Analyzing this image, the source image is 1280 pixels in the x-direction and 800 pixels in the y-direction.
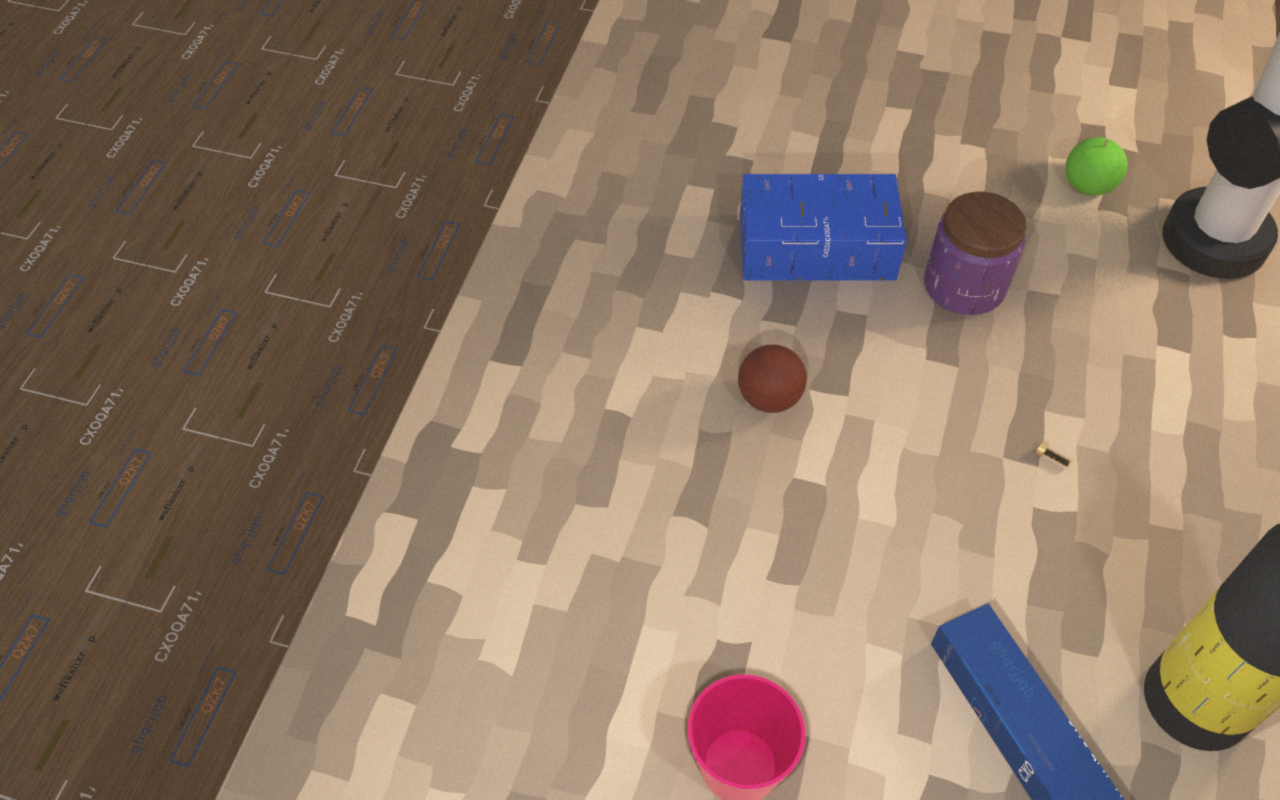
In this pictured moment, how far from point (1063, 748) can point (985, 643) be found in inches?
3.96

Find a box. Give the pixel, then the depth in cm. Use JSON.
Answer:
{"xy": [821, 227], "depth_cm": 124.1}

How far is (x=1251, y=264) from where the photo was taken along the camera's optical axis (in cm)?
126.0

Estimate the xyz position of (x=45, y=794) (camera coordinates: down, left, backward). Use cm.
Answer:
(53.7, 81.0, -163.7)

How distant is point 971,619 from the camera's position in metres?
1.015

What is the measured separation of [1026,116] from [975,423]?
45.8 cm

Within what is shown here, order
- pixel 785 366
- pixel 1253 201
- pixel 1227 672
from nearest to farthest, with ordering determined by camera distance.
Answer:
pixel 1227 672 → pixel 785 366 → pixel 1253 201

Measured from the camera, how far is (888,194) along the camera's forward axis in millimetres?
1268

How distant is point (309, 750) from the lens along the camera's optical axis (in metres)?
0.994

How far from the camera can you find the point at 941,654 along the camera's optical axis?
3.376 feet

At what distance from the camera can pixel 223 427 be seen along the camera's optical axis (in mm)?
1981

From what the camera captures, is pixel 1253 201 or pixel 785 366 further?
pixel 1253 201

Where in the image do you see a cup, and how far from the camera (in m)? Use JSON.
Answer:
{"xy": [745, 736], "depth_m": 0.994}

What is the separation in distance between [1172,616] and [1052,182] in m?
0.534

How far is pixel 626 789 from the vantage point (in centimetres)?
97.3

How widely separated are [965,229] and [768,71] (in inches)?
16.13

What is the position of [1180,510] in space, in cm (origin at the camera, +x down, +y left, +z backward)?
(10.3, -50.3, -111.8)

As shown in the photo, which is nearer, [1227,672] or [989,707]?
[1227,672]

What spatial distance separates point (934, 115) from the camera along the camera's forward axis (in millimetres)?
1429
